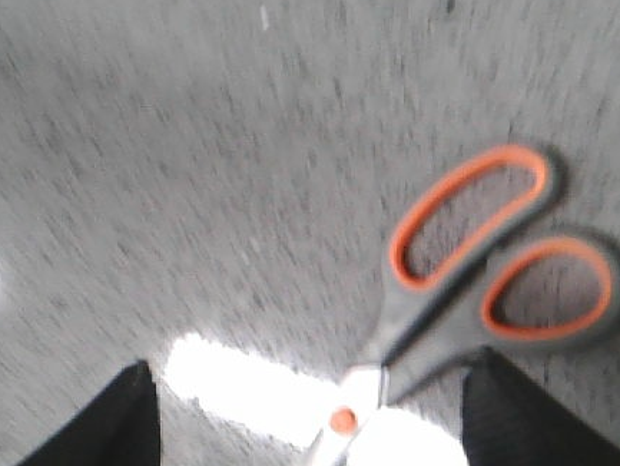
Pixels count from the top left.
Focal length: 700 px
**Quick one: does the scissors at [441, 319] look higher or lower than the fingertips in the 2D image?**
higher

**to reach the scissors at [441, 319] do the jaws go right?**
yep

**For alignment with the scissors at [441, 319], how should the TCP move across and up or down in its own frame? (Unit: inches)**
right by 1.8; down by 1.9

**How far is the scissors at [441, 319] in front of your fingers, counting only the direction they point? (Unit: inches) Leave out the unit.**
4.8

